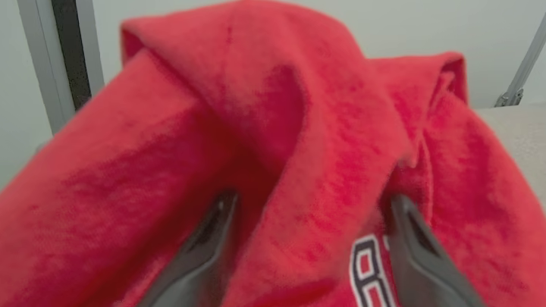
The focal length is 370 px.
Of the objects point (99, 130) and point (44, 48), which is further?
point (44, 48)

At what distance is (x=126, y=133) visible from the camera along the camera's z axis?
84 millimetres

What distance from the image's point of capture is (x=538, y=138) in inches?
16.83

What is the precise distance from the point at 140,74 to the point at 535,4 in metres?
1.089

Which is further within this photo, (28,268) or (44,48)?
(44,48)

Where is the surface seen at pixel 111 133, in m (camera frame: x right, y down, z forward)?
(-0.034, -0.004, 0.083)

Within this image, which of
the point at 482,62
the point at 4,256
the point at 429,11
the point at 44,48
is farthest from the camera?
the point at 482,62

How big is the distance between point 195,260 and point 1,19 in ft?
1.626

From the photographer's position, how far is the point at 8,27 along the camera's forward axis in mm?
455

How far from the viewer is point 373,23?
0.690m

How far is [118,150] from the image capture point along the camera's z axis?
0.082 m

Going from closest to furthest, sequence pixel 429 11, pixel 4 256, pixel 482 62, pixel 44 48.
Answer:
1. pixel 4 256
2. pixel 44 48
3. pixel 429 11
4. pixel 482 62

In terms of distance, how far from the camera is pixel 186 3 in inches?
20.92

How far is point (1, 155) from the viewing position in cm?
52.1

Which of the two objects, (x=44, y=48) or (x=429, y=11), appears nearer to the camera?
(x=44, y=48)

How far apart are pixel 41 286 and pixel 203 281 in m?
0.030

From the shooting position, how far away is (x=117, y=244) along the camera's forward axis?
0.265 ft

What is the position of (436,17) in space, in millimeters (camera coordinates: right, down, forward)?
(336, -282, 753)

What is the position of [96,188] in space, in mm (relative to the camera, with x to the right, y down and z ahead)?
(-36, 7, 79)

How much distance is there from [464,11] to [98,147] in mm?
883

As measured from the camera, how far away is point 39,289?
0.239ft

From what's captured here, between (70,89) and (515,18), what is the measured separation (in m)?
0.956

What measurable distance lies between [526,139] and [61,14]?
1.899 feet
